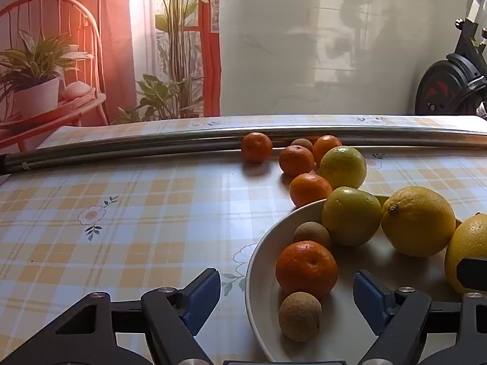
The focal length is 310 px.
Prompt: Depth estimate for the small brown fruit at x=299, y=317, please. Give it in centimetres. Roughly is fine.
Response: 16 centimetres

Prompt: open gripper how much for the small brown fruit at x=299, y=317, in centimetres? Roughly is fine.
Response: 2 centimetres

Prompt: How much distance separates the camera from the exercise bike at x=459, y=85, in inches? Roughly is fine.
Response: 43 inches

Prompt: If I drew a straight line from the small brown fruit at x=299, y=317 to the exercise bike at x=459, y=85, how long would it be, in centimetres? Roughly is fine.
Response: 130 centimetres

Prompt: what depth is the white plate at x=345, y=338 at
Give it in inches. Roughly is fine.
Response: 7 inches

